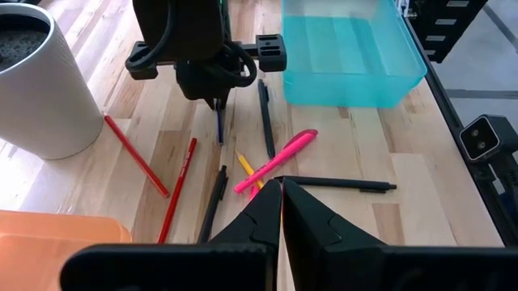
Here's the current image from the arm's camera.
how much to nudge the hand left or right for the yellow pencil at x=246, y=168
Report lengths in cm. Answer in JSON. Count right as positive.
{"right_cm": -2.9}
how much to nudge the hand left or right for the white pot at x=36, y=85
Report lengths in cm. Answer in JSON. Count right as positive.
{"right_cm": -22.1}
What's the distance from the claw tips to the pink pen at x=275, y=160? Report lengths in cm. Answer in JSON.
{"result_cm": 21.3}
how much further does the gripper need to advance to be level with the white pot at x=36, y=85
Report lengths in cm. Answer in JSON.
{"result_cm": 15.1}
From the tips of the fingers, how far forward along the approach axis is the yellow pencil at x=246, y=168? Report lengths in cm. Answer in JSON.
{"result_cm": 19.9}
